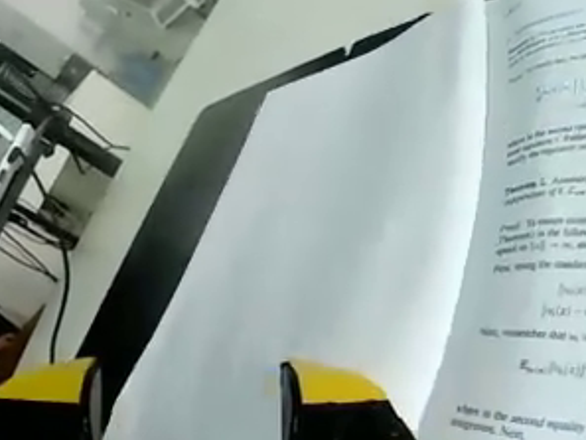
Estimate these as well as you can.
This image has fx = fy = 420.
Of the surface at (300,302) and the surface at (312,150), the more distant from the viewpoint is the surface at (312,150).
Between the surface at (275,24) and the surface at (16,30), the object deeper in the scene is the surface at (16,30).
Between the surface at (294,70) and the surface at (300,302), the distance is 206 mm.
